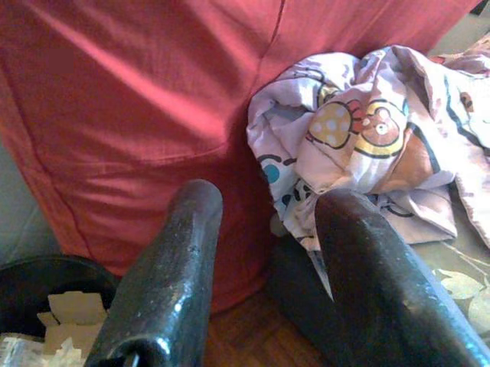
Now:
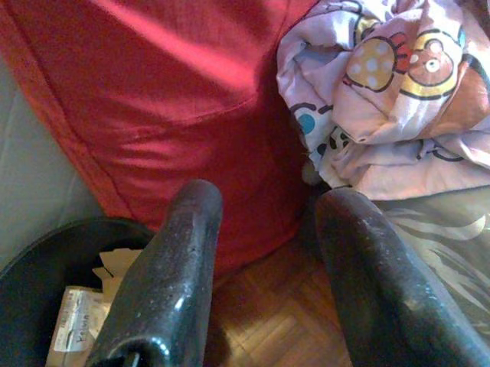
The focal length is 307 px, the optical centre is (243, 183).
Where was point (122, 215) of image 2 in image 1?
[79, 253]
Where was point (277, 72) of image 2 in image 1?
[247, 125]
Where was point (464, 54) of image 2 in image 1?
[408, 122]
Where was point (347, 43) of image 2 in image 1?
[311, 105]
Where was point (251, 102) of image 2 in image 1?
[220, 150]
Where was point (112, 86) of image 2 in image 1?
[85, 121]
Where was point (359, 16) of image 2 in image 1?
[322, 83]
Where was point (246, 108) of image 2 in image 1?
[215, 155]
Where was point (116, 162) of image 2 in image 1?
[80, 196]
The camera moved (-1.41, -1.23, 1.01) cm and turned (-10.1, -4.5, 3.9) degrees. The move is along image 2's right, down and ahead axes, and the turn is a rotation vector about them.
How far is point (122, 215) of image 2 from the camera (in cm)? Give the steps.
In image 1: (79, 253)
Lens distortion: small
With the camera's turn undone = (79, 253) rotated by (10.1, 4.5, -3.9) degrees = (116, 206)
Disparity in y = 206 - 215 = -9 px, too small to triangulate
Depth by eye: about 46.9 cm
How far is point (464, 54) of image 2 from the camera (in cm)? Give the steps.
In image 1: (408, 122)
Lens distortion: small
With the camera's turn undone = (408, 122) rotated by (10.1, 4.5, -3.9) degrees = (444, 45)
Disparity in x = 444 - 464 = -20 px
Pixels from centre = 444 - 243 = 201 px
Depth = (focal length * move right - pixels from centre * move ahead) / disparity = (307 * (-1.41) - 201 * 1.01) / (-20) = (-432.87 - 203.01) / (-20) = -635.88 / (-20) = 31.8 cm
